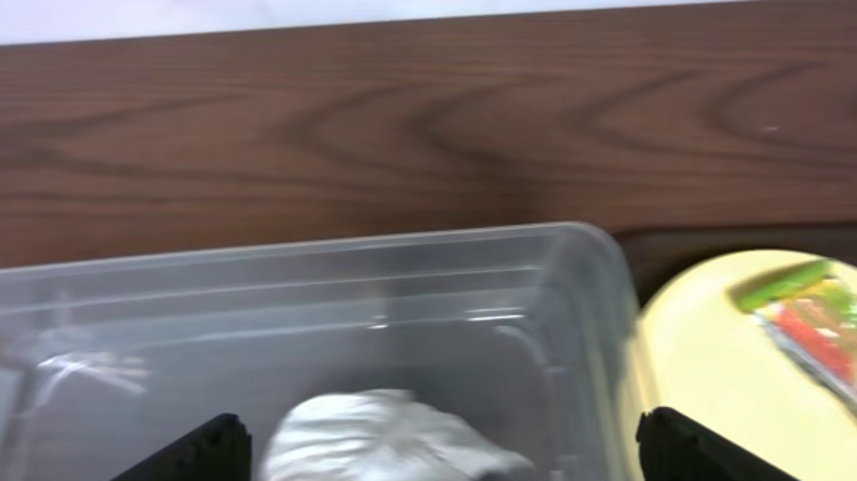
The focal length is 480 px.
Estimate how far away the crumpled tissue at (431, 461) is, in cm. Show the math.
Real span ≈ 13.3 cm
Endpoints: (264, 461), (530, 461)
Span in pixels = 530 − 264 = 266 px
Distance = focal length × real span / span in pixels = 480 × 13.3 / 266 = 24.0 cm
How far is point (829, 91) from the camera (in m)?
0.338
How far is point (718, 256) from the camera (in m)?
0.292
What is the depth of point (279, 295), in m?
0.246
